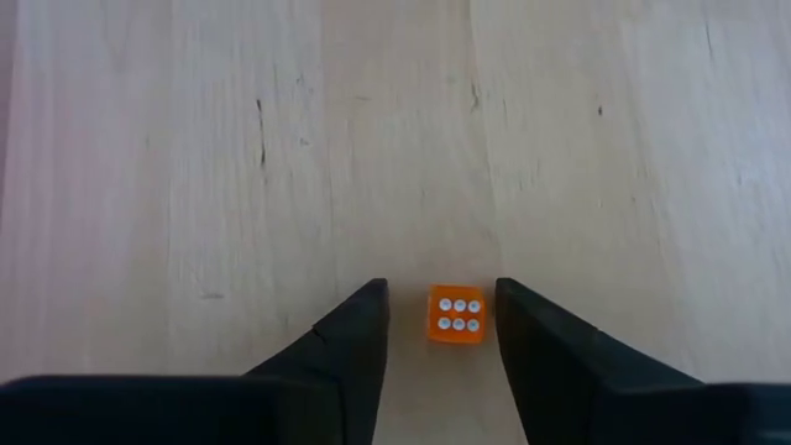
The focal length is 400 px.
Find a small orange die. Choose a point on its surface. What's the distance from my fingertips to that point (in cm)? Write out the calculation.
Where the fingertips would meet: at (436, 296), depth ≈ 11.0 cm
Small orange die: at (457, 307), depth ≈ 10.7 cm
Forward = object depth − fingertip depth = 10.7 − 11.0 = -0.3 cm
Right of the fingertips ≈ 0.5 cm
Down from the fingertips ≈ 0.3 cm
Total distance = √(forward² + right² + down²) = √((-0.3)² + 0.5² + 0.3²) = 0.7 cm
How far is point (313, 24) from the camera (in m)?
0.13
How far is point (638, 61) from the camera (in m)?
0.13
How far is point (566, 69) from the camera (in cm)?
12.6
